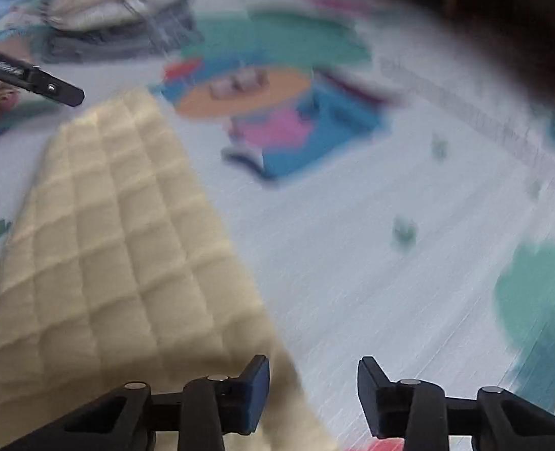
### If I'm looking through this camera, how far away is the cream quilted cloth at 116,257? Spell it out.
Eighteen centimetres.

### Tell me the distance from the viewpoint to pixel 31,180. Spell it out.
Twenty-eight centimetres.

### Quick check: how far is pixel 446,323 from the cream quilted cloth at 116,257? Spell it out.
Twenty centimetres.

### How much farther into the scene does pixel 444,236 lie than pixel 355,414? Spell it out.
Nine centimetres.

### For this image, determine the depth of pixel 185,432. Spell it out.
Seven centimetres.

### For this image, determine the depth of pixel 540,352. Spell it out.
Twenty centimetres.

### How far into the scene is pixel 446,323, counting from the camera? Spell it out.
Twenty-one centimetres.

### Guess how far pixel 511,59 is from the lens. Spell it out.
Sixty-six centimetres.

